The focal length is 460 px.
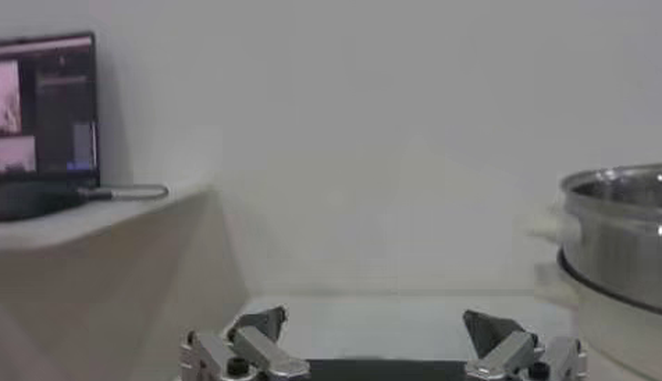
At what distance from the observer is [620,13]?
2.100ft

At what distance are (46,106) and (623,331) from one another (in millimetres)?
943

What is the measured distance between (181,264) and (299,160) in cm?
30.0

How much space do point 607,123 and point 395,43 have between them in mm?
341

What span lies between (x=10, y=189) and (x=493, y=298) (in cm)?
68.8

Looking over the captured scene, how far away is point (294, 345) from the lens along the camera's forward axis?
0.631m

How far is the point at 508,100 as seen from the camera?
0.693 m

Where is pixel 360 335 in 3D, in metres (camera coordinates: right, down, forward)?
(0.042, 0.203, 0.634)

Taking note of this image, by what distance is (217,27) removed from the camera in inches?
31.31

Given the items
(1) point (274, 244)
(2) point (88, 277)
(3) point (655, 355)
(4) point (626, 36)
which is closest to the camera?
(3) point (655, 355)

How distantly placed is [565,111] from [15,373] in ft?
3.732

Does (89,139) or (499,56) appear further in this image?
(89,139)

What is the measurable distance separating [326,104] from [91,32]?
0.431 m

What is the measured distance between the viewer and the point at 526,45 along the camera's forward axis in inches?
26.70

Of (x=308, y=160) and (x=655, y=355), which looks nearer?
(x=655, y=355)

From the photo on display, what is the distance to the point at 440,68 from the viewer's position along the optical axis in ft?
2.339

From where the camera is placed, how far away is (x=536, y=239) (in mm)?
702

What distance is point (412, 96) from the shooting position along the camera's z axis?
28.66 inches

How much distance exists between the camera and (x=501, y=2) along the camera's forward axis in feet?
2.233

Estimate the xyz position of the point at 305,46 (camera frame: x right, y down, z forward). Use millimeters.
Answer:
(-41, -235, 762)

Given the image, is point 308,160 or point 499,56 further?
point 308,160

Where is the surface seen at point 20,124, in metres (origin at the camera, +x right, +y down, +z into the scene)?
(-0.572, -0.121, 0.877)

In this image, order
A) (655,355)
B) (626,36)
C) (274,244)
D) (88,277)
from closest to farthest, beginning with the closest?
(655,355) < (626,36) < (274,244) < (88,277)
